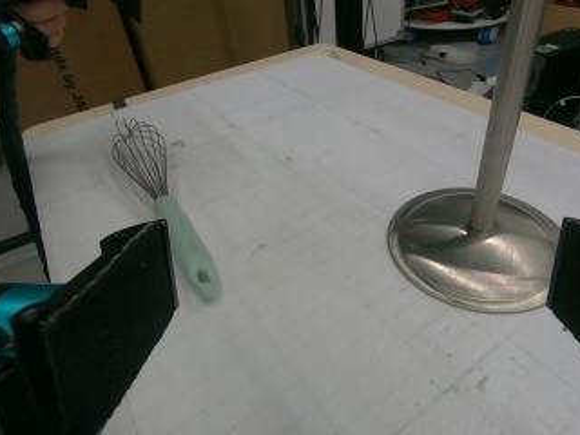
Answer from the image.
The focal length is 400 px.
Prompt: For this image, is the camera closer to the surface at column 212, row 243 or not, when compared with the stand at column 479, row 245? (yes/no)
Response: no

